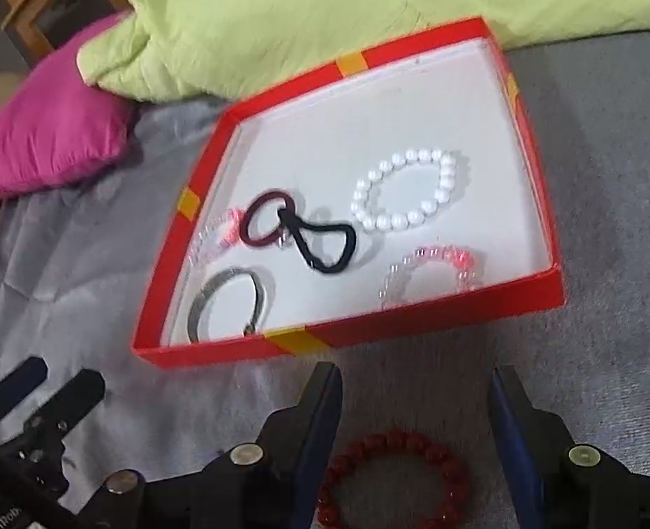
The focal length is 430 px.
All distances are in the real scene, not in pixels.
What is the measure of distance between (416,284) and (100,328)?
298 millimetres

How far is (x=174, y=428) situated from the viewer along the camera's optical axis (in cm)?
24.3

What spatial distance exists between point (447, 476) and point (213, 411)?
5.53 inches

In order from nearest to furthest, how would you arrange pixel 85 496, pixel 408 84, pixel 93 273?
pixel 85 496, pixel 408 84, pixel 93 273

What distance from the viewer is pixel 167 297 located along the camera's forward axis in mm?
309

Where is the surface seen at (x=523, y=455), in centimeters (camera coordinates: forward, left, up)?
(7.6, -3.9, -4.0)

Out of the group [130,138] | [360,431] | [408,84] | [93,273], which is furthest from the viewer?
[130,138]

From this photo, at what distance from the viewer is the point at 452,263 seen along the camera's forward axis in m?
0.205

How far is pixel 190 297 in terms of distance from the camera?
307 mm

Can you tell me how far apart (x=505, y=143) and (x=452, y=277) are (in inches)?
3.85

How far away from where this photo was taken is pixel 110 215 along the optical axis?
517mm

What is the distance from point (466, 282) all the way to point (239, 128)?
316 mm

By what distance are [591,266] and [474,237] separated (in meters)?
0.062

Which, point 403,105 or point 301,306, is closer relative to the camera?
point 301,306

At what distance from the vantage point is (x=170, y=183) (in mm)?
463

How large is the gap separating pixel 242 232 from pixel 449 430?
204 millimetres

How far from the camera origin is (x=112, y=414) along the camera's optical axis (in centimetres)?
28.0

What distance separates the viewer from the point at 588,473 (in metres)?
0.063

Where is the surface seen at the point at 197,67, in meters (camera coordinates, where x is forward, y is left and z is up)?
(0.413, 0.144, 0.206)

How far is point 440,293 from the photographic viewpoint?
20.1 cm

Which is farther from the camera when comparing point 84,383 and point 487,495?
point 84,383

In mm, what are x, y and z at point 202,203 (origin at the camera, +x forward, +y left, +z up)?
(363, 109, 52)

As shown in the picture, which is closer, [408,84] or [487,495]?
[487,495]
